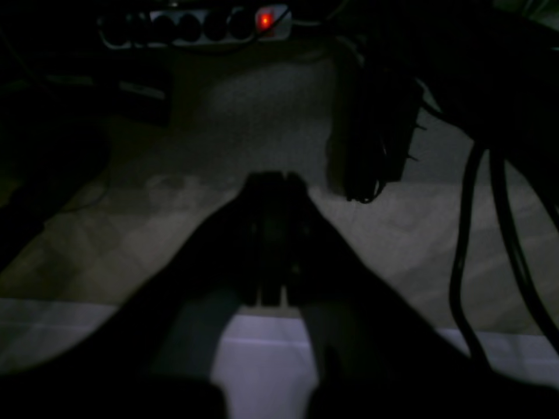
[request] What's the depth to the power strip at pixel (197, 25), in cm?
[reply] Roughly 51.1 cm.
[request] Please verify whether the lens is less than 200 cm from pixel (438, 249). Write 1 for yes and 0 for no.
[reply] 1
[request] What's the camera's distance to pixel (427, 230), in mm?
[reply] The camera is 914 mm from pixel (427, 230).
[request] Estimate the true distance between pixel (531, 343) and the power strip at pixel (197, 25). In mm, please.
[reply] Just about 1549 mm.
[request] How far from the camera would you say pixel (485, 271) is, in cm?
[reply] I'd say 105.2 cm.
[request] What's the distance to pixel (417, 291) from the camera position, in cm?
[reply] Depth: 106.6 cm.
